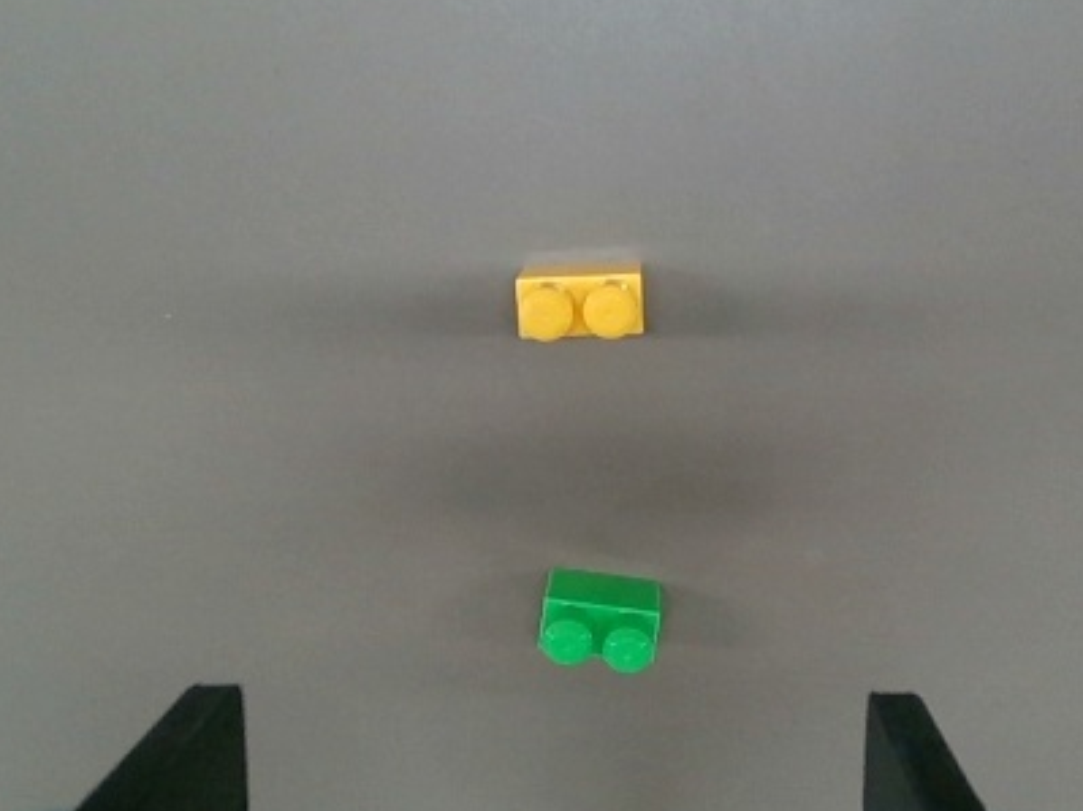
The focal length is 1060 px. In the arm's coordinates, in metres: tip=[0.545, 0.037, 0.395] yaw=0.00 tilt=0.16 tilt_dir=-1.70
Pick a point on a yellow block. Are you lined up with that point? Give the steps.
Yellow block: pixel (584, 297)
Spot straight below the gripper: (622, 248)
Error right in the picture ≈ -0.018 m
Error up in the picture ≈ -0.017 m
Picture right, in the arm's axes = (cos(yaw), sin(yaw)) = (cos(0.00), sin(0.00)) = (1.000, 0.000)
Picture up, in the arm's axes = (-sin(yaw), cos(yaw)) = (0.000, 1.000)
Move = error right × picture right + error up × picture up = -0.018 × (1.000, 0.000) + (-0.017) × (0.000, 1.000) = (-0.018, -0.017) m
Target = tip + move = (0.545, 0.037) + (-0.018, -0.017) = (0.527, 0.020) m
Distance to move = √((-0.018)² + (-0.017)²) = 0.025 m
Lined up (within 0.02 m)? 0.025 ≥ 0.02, so no
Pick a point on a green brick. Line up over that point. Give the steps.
Green brick: pixel (598, 614)
Spot straight below the gripper: (622, 248)
Error right in the picture ≈ -0.015 m
Error up in the picture ≈ -0.187 m
Picture right, in the arm's axes = (cos(yaw), sin(yaw)) = (cos(0.00), sin(0.00)) = (1.000, 0.000)
Picture up, in the arm's axes = (-sin(yaw), cos(yaw)) = (0.000, 1.000)
Move = error right × picture right + error up × picture up = -0.015 × (1.000, 0.000) + (-0.187) × (0.000, 1.000) = (-0.015, -0.187) m
Target = tip + move = (0.545, 0.037) + (-0.015, -0.187) = (0.530, -0.150) m
Distance to move = √((-0.015)² + (-0.187)²) = 0.188 m
Already lined up (within 0.02 m)? 0.188 ≥ 0.02, so no
